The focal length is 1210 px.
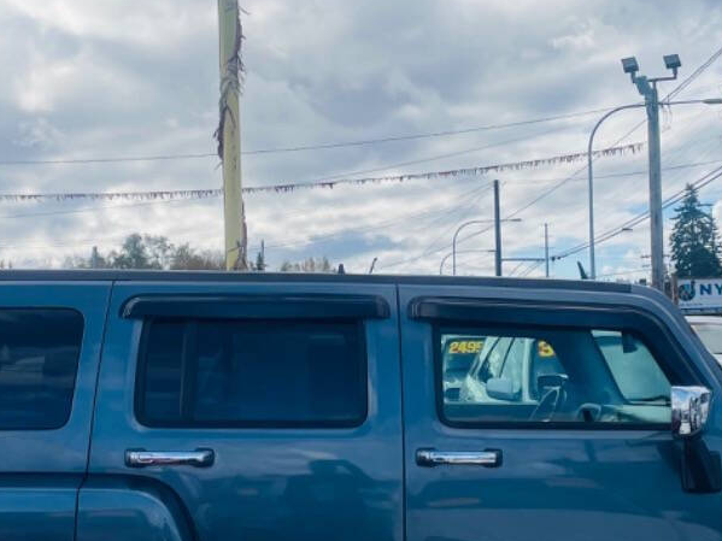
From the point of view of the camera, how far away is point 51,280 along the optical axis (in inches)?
162

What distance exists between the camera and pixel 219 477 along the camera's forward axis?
3890 millimetres

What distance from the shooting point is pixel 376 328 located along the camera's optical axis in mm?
4129

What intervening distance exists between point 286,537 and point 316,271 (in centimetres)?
98

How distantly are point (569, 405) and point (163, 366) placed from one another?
1.40 m

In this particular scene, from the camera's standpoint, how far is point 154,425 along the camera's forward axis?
3.96 meters

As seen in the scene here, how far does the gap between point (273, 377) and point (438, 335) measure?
0.59 metres

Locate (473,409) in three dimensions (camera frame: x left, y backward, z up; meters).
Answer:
(-0.38, -4.11, -0.48)

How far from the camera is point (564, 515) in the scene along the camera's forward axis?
3937 mm

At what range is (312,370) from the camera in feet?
13.4

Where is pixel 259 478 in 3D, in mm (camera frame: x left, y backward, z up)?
(327, -3891, -675)

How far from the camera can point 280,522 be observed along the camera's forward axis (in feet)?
12.7

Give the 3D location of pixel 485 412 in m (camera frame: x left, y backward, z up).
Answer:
(-0.43, -4.12, -0.49)

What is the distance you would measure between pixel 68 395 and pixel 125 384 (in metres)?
0.19

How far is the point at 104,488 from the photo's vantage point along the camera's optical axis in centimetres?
385

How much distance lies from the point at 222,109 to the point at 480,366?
8297 mm

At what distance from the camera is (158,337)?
160 inches

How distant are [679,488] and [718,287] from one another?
58.2 metres
